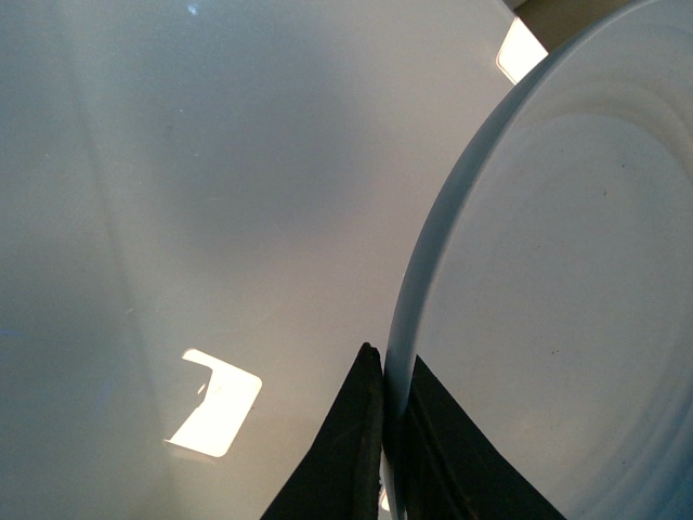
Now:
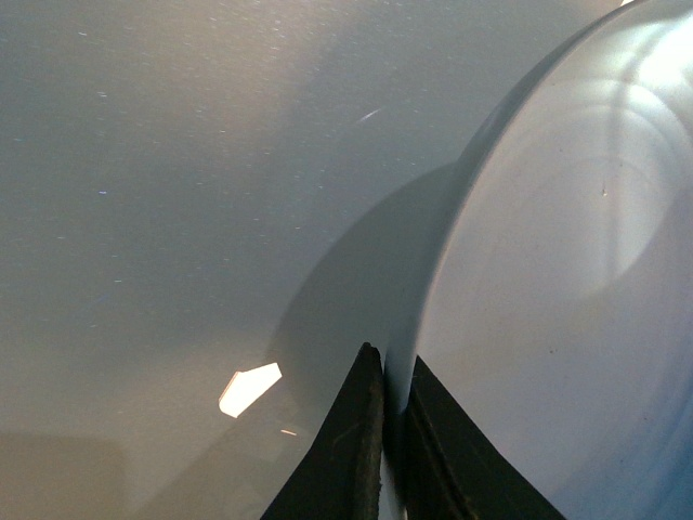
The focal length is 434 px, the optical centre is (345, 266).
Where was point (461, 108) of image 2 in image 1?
[32, 81]
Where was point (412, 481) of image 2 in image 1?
on the gripper
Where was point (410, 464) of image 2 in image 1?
on the gripper
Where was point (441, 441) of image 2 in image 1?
on the gripper
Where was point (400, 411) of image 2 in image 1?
on the gripper
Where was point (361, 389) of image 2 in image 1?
on the gripper
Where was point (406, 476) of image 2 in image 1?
on the gripper
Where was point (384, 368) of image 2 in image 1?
on the gripper
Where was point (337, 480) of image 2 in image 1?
on the gripper
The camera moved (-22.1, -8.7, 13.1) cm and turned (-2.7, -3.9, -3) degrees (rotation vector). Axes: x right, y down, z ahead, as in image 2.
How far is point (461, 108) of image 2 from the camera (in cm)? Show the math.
Same point in image 1: (32, 81)
Lens distortion: small
With the camera's turn undone = (32, 81) rotated by (2.7, 3.9, 3) degrees = (79, 50)
Shift in x = 79 - 461 = -382 px
Pixels from centre = 79 - 345 = -266 px
Depth = (focal length * move right - pixels from centre * move ahead) / shift = (434 * (-22.1) - (-266) * 13.1) / (-382) = (-9591.4 - (-3484.6)) / (-382) = -6106.8 / (-382) = 16.0 cm
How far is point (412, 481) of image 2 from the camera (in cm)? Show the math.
Same point in image 1: it moves with the camera, so can't triangulate
Depth by eye ≈ 7.7 cm
